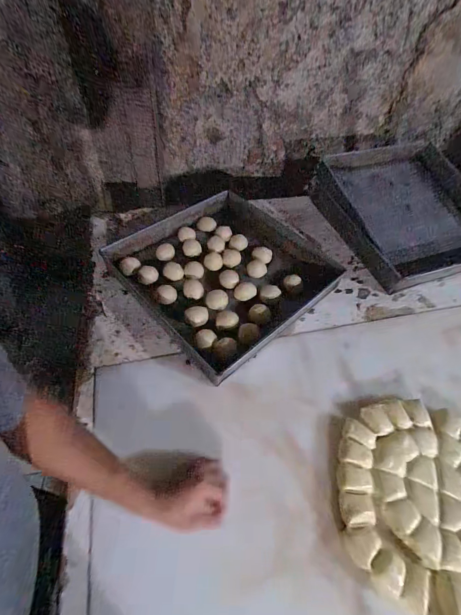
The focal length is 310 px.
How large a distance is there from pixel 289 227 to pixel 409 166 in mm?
456

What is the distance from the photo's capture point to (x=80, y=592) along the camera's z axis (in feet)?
1.306

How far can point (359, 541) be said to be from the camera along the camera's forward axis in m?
0.431

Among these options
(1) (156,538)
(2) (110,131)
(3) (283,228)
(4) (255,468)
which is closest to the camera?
(1) (156,538)

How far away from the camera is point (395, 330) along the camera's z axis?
0.683 metres

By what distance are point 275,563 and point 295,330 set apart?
15.30 inches

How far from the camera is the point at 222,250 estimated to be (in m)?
0.788

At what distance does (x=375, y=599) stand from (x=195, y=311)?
527mm

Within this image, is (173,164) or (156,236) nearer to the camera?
(156,236)

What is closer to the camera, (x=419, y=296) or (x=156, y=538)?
(x=156, y=538)

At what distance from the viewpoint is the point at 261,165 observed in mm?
1230

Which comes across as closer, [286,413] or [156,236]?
[286,413]

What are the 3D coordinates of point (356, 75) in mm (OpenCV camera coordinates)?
(385, -710, 944)

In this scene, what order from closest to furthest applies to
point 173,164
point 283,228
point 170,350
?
1. point 170,350
2. point 283,228
3. point 173,164

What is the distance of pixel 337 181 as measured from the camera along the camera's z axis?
35.52 inches

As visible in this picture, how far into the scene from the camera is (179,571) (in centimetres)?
42.8

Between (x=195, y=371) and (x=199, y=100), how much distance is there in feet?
3.028

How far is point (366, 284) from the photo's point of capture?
2.475ft

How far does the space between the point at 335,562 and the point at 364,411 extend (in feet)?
0.735

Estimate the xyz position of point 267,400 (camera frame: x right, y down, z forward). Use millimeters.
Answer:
(68, 172, 571)

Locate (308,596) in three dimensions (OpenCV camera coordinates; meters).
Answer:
(0.104, 0.383, 0.408)

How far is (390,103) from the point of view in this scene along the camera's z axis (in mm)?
1003

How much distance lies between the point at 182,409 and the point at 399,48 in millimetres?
1137
